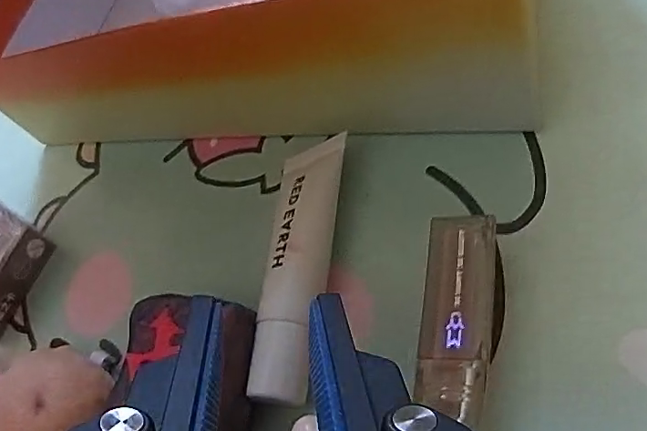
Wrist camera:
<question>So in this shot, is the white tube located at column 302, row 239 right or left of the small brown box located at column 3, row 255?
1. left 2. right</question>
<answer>2</answer>
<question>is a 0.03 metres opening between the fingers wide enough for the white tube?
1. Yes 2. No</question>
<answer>1</answer>
